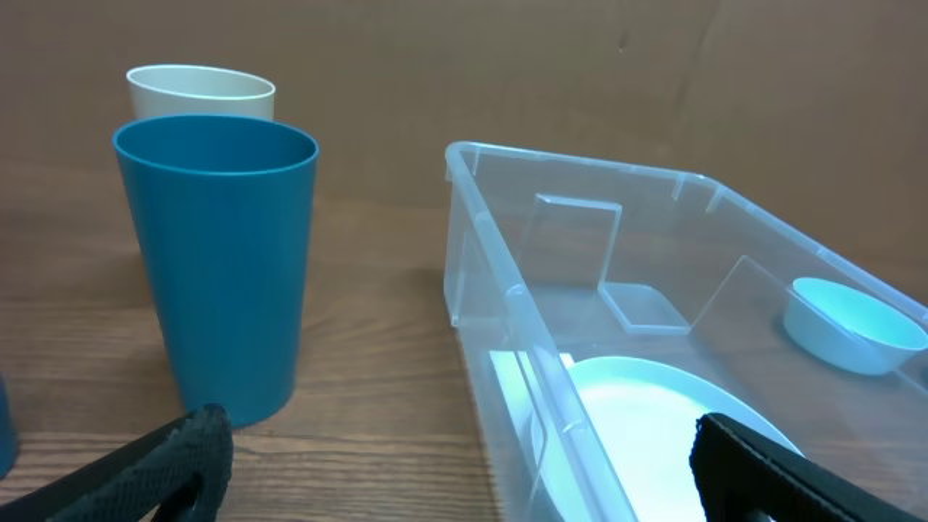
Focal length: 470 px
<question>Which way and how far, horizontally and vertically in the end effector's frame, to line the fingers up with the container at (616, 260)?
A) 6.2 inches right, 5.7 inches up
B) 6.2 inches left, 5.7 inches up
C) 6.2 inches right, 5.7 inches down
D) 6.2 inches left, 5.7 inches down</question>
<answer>C</answer>
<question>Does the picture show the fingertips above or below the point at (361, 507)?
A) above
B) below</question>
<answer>A</answer>
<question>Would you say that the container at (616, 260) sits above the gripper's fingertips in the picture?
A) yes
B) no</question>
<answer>A</answer>
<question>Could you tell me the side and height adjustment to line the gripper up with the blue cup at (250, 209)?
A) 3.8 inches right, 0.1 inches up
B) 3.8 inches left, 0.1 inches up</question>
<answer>B</answer>
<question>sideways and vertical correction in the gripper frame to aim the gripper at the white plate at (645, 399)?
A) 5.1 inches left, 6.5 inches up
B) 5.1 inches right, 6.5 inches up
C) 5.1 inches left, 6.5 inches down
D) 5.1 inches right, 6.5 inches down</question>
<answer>D</answer>
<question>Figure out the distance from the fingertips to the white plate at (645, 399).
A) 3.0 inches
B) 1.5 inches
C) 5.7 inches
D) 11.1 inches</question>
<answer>D</answer>
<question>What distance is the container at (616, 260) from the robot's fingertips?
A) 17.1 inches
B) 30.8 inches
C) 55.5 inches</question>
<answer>A</answer>
